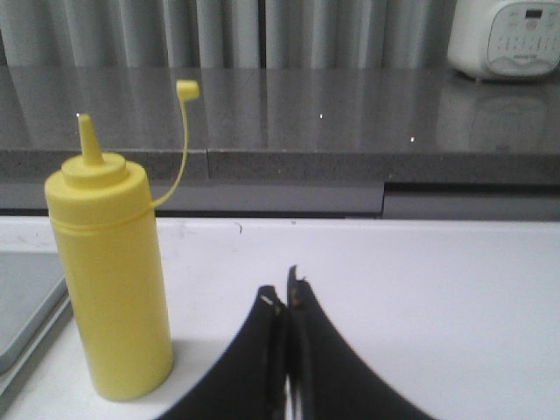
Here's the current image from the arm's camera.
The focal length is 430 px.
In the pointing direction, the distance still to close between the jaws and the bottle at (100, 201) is 5.6 inches.
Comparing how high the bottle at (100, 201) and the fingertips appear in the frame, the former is higher.
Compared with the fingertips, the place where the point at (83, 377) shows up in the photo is lower.
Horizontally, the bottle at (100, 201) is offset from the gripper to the left.
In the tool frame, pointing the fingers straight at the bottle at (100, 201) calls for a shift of 4.3 inches to the left and 0.8 inches down.
